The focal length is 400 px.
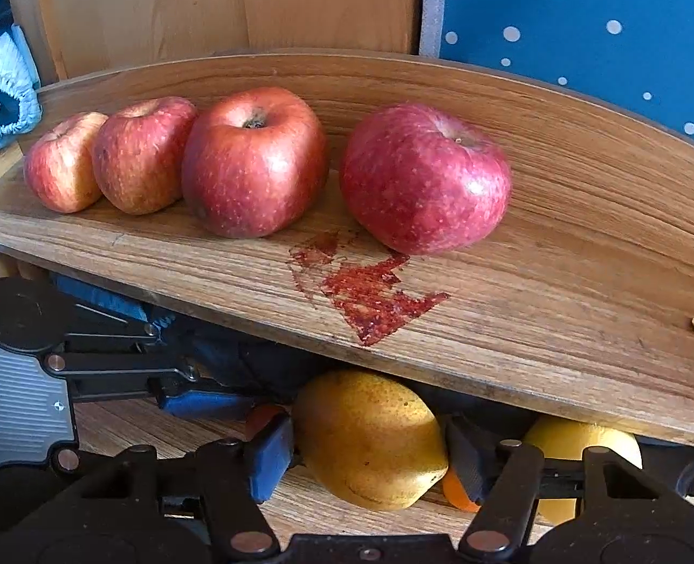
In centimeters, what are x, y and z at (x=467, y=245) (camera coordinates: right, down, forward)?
(4.9, -1.5, 16.0)

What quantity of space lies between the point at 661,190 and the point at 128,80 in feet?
1.032

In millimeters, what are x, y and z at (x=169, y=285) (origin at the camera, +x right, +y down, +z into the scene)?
(-80, 0, 170)

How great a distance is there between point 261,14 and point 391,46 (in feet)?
0.240

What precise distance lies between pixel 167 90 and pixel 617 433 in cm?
29.1

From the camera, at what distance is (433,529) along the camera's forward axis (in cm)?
15.3

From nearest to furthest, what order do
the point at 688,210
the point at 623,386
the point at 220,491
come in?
1. the point at 220,491
2. the point at 623,386
3. the point at 688,210

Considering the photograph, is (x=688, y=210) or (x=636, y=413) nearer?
(x=636, y=413)

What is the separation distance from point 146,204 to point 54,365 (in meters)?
0.102

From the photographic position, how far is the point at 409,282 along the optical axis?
0.537 ft

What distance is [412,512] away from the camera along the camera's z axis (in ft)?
0.523

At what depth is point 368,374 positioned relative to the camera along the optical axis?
0.154 metres

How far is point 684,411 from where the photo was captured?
0.115m

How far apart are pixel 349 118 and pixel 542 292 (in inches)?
4.86

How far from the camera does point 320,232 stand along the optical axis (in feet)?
0.610

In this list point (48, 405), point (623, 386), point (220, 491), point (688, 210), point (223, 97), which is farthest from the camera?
point (223, 97)

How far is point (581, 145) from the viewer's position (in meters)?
0.156

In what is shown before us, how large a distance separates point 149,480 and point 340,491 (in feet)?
0.294

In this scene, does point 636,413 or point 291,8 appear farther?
point 291,8

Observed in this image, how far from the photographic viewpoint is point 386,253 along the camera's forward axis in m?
0.175

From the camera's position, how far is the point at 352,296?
160mm

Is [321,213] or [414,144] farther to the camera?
[321,213]

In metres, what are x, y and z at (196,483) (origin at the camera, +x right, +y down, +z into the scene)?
(-0.034, 0.044, 0.077)
